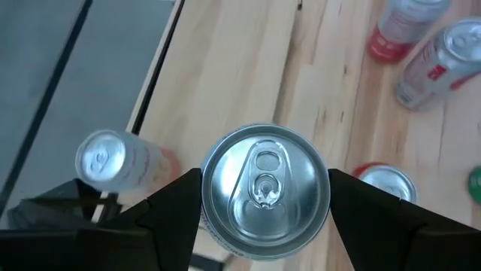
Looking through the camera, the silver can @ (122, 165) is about 23.2cm away.
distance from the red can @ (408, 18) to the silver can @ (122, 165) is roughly 36.8cm
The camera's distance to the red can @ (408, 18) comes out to 29.6cm.
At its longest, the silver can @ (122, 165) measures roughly 10.6cm.
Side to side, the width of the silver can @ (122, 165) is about 6.3cm.
